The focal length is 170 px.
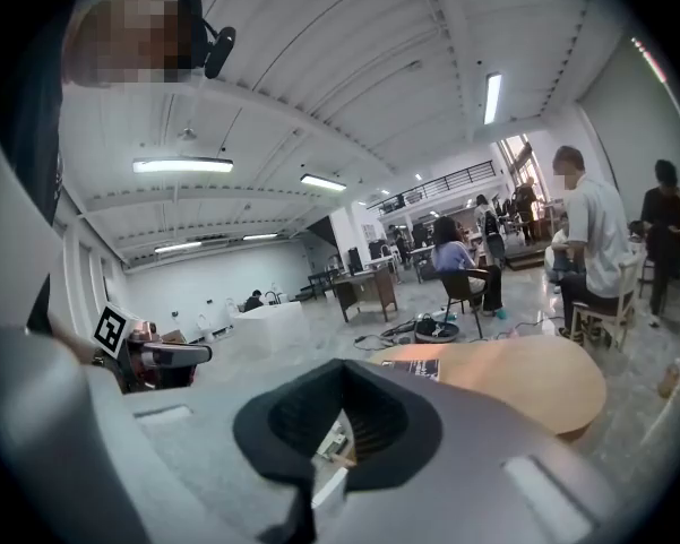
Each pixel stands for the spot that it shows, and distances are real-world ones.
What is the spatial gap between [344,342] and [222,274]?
4731mm

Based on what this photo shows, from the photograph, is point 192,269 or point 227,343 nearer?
point 227,343

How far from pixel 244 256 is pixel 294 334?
396.4 centimetres

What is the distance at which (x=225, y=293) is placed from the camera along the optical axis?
189.86 inches

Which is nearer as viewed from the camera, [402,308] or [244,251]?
[402,308]

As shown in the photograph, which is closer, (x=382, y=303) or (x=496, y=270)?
(x=496, y=270)

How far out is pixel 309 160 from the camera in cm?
269.8

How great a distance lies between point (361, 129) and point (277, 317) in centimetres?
317.6

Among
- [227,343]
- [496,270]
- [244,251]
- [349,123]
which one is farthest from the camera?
[244,251]

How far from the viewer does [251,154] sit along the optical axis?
2078mm

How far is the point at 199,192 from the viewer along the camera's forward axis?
7.432 feet

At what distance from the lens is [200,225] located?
349.1 centimetres

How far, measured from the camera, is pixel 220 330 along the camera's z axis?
4.546m

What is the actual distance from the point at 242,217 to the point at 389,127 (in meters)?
3.956

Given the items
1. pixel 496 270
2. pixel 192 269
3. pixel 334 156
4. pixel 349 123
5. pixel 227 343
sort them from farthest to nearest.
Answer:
1. pixel 192 269
2. pixel 227 343
3. pixel 334 156
4. pixel 349 123
5. pixel 496 270

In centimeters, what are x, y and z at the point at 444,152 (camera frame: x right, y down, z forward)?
(231.6, -271.4, 302.4)

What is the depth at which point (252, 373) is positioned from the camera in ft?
6.009

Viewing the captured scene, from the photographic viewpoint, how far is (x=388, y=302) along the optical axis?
2.456 meters

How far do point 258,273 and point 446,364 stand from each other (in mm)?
5851

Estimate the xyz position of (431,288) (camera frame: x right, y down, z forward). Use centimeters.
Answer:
(182.1, 33.3, 313.4)

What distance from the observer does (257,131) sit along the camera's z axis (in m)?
1.700

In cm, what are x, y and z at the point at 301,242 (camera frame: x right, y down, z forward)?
(-146.6, -112.3, 638.2)

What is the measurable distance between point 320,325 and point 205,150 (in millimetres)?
3238
